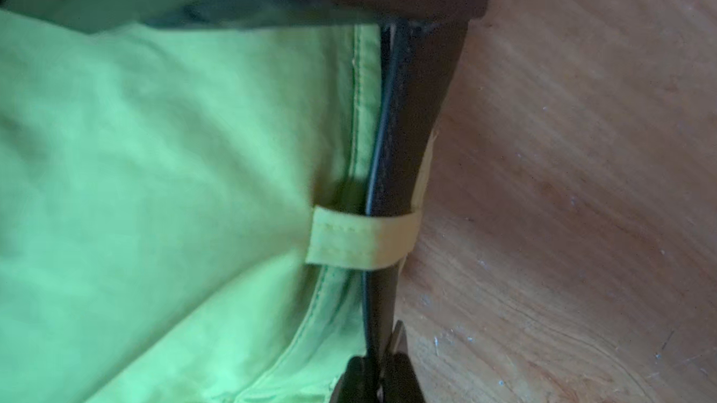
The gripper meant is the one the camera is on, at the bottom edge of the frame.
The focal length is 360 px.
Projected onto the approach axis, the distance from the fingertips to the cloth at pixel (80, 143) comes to 9 millimeters.
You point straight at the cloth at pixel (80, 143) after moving 65 millimeters left and 58 millimeters up.
